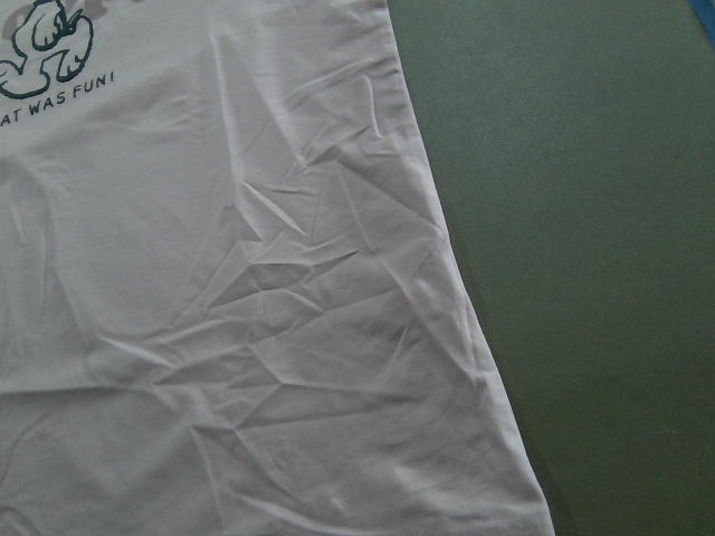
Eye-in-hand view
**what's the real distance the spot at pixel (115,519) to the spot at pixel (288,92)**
25.0 centimeters

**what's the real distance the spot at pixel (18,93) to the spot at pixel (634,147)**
40.1 centimeters

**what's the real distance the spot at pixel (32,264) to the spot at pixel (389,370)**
23.1 centimeters

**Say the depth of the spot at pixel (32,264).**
31.6 centimeters

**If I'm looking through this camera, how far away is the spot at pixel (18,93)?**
36.8 centimeters

